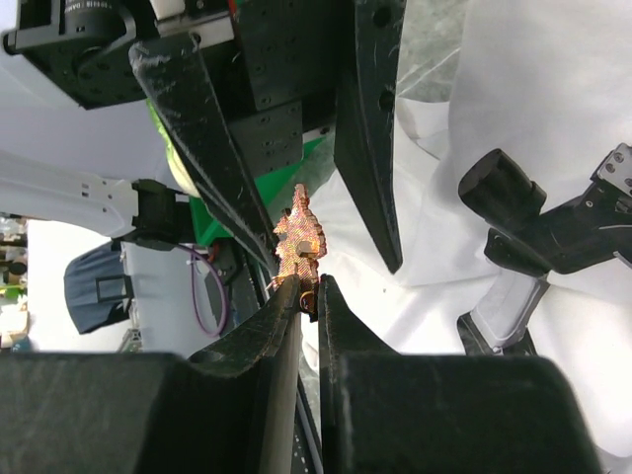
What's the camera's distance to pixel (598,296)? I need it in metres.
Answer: 0.200
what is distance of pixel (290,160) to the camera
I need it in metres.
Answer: 0.214
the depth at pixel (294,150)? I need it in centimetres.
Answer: 20.8
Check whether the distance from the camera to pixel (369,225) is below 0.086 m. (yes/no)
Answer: no
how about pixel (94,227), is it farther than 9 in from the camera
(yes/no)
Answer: yes
